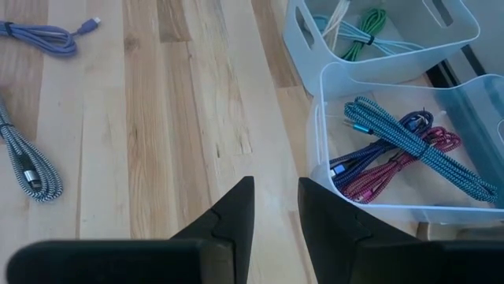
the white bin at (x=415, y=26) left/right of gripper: Right.
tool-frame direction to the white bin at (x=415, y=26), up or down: Up.
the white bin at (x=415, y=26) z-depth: 0.353 m.
